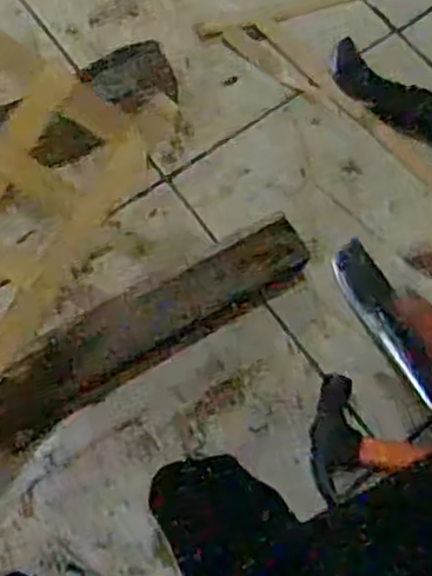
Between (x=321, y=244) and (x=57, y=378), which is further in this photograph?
(x=321, y=244)

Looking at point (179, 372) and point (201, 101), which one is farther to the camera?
point (201, 101)

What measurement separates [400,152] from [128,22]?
297 millimetres

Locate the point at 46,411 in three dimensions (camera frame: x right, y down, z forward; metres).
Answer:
(-0.134, 0.095, 0.623)

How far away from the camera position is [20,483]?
60.8 centimetres

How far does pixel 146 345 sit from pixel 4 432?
0.13m

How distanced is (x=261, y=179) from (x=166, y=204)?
0.09m

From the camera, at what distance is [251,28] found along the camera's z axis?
746mm

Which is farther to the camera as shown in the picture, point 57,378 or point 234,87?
point 234,87

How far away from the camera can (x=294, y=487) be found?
62.8 cm

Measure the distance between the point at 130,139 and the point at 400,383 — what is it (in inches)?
12.22

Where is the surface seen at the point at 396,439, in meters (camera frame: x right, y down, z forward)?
(0.140, 0.115, 0.638)

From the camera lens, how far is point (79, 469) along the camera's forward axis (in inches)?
24.42

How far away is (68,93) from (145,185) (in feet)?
0.35

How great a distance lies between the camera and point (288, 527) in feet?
2.03

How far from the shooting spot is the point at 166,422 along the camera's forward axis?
63.7 cm

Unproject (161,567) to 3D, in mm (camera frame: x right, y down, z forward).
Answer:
(-41, 201, 606)

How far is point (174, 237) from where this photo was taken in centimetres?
67.9

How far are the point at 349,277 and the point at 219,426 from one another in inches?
6.73

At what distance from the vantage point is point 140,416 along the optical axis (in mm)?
637

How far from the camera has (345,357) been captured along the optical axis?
0.66 metres
